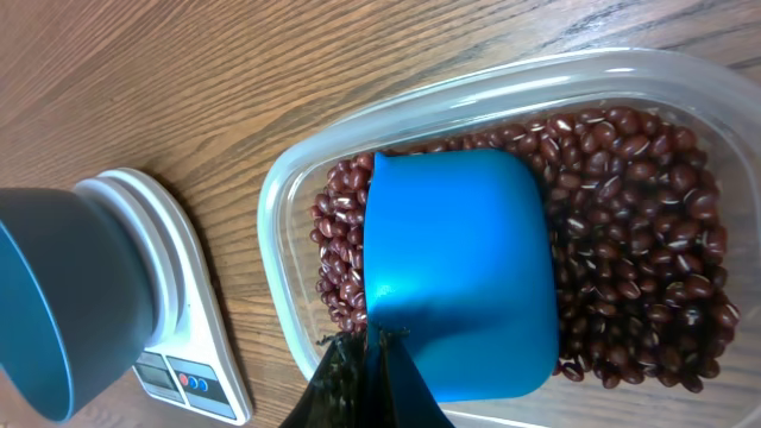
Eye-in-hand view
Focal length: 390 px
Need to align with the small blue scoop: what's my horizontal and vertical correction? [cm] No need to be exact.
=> 2 cm to the right; 1 cm up
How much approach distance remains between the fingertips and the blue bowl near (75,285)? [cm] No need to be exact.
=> 11 cm
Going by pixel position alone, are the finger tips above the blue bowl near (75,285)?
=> no
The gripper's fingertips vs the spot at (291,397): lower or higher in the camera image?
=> higher
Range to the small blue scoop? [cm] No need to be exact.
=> 11 cm
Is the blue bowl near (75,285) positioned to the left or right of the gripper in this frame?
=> left
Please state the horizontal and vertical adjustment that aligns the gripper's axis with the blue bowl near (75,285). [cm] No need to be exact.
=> 18 cm to the left; 6 cm down
